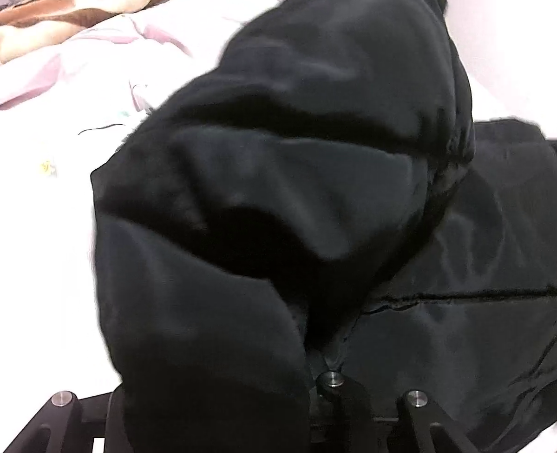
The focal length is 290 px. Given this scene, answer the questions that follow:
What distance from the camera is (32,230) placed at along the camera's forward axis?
0.215m

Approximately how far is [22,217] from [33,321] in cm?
12.5

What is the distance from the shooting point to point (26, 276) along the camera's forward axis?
0.620 ft

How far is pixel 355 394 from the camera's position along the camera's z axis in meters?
0.071

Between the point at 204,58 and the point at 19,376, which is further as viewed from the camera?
the point at 204,58

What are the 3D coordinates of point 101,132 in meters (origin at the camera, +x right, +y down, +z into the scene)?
(-0.206, -0.118, 0.283)

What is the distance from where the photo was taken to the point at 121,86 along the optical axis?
1.182 ft

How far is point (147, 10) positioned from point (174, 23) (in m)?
0.298

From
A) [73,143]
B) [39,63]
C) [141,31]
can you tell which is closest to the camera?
[73,143]

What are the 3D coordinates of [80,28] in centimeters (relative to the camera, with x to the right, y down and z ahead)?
(-46.1, -51.4, 45.4)

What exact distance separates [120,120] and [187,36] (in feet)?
0.960

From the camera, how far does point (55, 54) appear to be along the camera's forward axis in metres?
0.342

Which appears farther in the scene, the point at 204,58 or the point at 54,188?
the point at 204,58

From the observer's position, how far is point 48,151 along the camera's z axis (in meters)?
0.263

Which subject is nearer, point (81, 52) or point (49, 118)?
point (49, 118)

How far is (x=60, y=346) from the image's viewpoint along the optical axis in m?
0.167

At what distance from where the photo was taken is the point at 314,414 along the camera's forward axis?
0.068 meters

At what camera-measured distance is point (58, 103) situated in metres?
0.333

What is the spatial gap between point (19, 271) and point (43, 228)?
0.172 feet

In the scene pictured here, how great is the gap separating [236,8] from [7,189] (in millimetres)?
808

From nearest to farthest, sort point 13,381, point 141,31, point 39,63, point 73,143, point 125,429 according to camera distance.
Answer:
point 125,429 → point 13,381 → point 73,143 → point 39,63 → point 141,31

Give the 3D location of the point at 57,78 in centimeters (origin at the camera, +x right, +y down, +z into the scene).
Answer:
(-38.1, -28.2, 34.9)

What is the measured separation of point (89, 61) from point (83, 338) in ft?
1.552
